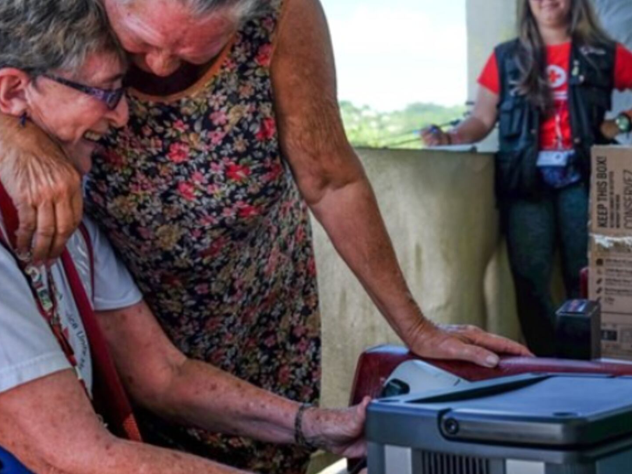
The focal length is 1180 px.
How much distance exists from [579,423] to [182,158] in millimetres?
990

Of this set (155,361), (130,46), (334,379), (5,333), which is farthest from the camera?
(334,379)

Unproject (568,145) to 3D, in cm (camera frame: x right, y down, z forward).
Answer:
(97, -35, 461)

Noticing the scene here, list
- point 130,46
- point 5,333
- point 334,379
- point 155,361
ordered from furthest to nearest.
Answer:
point 334,379, point 155,361, point 130,46, point 5,333

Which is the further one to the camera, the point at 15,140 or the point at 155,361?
the point at 155,361

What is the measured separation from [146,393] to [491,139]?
3.71m

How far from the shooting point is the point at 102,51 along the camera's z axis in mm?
1600

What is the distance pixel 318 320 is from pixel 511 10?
3723 mm

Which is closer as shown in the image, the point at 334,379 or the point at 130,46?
the point at 130,46

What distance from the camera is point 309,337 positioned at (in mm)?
2346

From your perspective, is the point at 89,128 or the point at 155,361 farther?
the point at 155,361

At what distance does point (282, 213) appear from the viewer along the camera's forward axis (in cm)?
217

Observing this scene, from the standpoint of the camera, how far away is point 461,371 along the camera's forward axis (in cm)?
191

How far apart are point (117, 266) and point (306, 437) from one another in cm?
43

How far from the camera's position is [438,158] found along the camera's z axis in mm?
4600

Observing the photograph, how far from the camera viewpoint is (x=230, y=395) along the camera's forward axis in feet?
6.63

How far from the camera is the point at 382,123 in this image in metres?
27.8

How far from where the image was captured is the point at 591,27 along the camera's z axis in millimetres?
4598

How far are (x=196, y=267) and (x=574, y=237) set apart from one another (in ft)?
9.50

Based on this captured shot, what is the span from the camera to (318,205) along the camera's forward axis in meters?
2.16

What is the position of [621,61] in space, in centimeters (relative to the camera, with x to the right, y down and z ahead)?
(118, -68, 461)

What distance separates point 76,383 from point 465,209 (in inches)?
140

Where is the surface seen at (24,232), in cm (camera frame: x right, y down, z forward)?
(-38, -1, 153)
